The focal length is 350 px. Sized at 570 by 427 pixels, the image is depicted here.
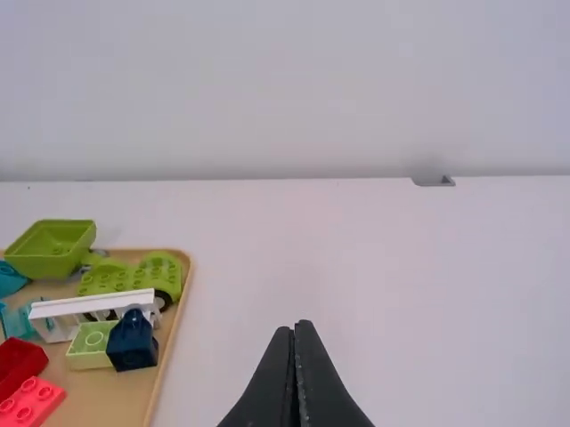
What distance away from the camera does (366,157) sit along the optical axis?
1.906 feet

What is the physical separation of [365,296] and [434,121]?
0.339m

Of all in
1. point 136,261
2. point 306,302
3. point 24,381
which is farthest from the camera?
point 136,261

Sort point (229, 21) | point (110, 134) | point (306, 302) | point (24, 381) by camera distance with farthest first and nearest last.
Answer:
point (110, 134)
point (229, 21)
point (306, 302)
point (24, 381)

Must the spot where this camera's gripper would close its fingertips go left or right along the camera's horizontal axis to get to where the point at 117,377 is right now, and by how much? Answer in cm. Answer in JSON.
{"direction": "left", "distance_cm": 14.1}

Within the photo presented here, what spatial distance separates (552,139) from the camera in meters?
0.573

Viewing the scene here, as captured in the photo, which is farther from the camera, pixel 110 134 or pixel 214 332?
pixel 110 134

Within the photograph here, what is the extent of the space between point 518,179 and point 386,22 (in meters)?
0.337

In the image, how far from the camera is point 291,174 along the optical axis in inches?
23.38

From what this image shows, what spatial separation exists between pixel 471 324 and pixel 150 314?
0.294m

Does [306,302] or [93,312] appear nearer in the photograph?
[93,312]

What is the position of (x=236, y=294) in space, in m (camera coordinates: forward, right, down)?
(0.358, -0.058, 0.079)

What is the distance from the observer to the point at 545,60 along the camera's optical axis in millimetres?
505

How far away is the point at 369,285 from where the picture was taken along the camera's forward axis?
37.0cm

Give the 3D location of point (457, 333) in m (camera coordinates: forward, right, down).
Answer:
(0.319, 0.152, 0.108)

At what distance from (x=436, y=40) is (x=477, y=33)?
0.187ft

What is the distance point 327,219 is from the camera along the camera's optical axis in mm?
472

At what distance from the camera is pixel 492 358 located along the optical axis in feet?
0.975

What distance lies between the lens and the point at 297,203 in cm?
50.5

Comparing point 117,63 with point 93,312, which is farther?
point 117,63

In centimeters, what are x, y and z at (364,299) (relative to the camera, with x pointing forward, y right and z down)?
(35.3, 7.3, 8.4)

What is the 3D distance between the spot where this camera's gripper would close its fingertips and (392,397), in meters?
0.219

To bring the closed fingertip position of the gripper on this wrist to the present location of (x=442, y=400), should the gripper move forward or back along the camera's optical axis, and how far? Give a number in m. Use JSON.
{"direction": "forward", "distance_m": 0.172}

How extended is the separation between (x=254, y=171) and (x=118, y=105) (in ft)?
0.750

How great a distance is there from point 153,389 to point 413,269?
28.4 centimetres

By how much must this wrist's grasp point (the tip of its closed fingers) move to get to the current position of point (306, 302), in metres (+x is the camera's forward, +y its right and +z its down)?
(0.256, 0.014, 0.051)

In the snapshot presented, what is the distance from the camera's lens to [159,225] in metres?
0.457
